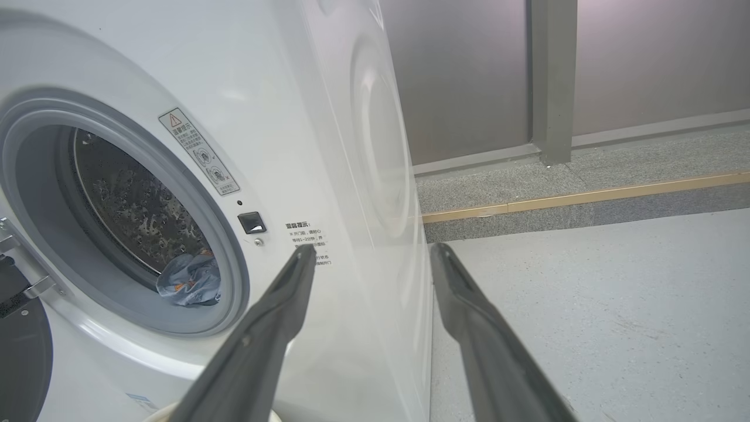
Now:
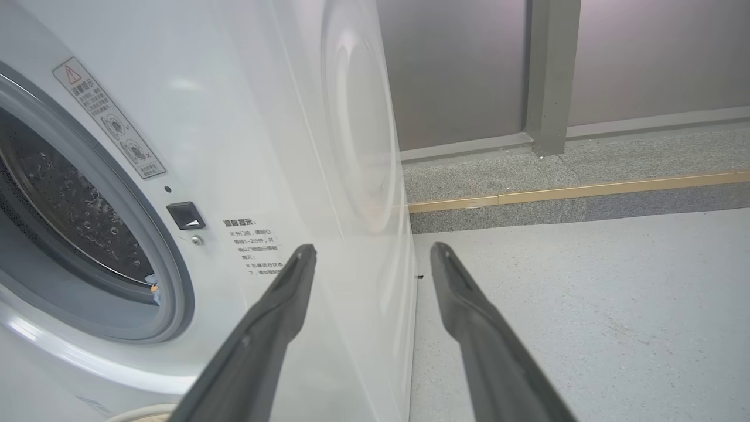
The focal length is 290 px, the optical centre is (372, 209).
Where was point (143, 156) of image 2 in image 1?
[223, 178]
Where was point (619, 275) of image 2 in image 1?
[628, 276]
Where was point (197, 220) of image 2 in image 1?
[260, 226]
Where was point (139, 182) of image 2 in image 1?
[217, 198]
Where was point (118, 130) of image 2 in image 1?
[206, 159]
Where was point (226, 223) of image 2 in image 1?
[287, 225]
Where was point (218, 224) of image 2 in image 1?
[279, 227]
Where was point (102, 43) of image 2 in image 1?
[207, 100]
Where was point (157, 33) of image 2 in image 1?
[248, 94]
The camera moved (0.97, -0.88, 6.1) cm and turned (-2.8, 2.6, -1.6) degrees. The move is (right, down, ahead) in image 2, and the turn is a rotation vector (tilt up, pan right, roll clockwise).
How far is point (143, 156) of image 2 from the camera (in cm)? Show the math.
In image 1: (223, 178)
Lens distortion: small
With the camera's turn undone = (223, 178) rotated by (2.8, -2.6, 1.6) degrees = (206, 158)
Shift in x = 206 - 143 = 63 px
Pixels from centre = 206 - 372 = -166 px
Depth = (focal length * move right - pixels from centre * move ahead) / shift = (290 * 0.97 - (-166) * 6.1) / 63 = (281.3 - (-1012.6)) / 63 = 1293.9 / 63 = 20.5 cm
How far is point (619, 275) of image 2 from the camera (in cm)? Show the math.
In image 1: (628, 276)
Lens distortion: too large to triangulate
Depth: about 65.4 cm
